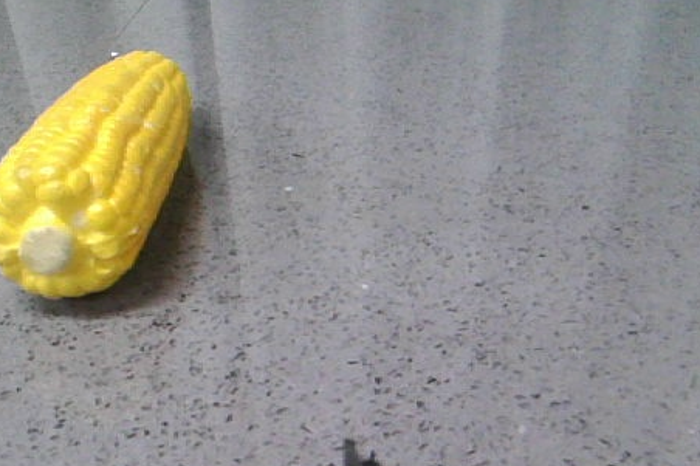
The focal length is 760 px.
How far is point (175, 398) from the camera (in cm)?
20.8
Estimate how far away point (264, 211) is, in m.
0.297
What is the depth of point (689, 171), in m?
0.319
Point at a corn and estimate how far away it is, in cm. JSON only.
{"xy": [89, 171], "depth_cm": 22.3}
